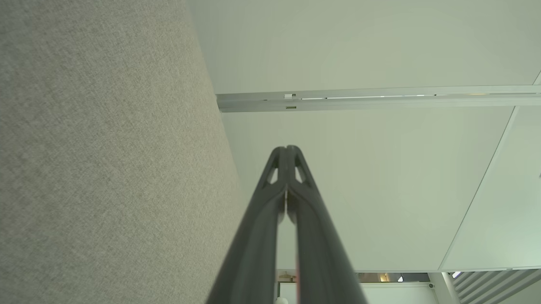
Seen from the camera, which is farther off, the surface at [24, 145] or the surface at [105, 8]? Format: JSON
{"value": "surface at [105, 8]"}
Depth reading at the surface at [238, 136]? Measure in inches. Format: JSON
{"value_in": 34.0}
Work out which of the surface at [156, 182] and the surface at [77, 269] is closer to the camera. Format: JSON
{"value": "surface at [77, 269]"}
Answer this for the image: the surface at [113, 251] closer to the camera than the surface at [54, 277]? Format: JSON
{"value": false}
